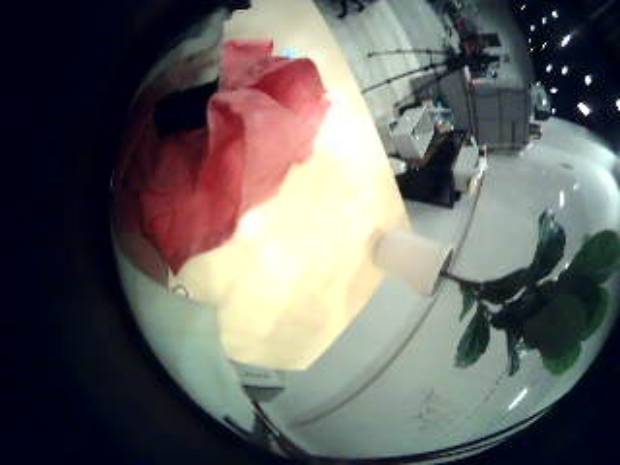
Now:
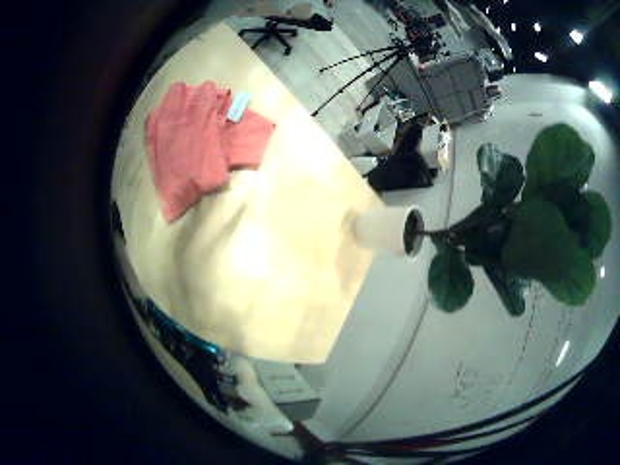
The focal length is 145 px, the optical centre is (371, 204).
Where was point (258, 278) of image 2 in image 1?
[257, 293]
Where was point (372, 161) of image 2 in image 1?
[401, 166]
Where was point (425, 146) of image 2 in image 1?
[459, 167]
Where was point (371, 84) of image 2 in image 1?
[416, 84]
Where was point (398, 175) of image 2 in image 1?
[421, 187]
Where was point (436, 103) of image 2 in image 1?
[477, 124]
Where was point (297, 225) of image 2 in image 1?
[317, 239]
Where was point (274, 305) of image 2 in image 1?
[269, 320]
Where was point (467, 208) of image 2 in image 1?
[482, 243]
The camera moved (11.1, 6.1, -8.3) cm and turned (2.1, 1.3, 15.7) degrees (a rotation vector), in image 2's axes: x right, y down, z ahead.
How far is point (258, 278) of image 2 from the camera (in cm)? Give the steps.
In image 1: (257, 293)
Lens distortion: too large to triangulate
Estimated depth ~ 29.2 cm
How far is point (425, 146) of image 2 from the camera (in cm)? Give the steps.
In image 1: (459, 167)
Lens distortion: too large to triangulate
Estimated depth ~ 105.3 cm
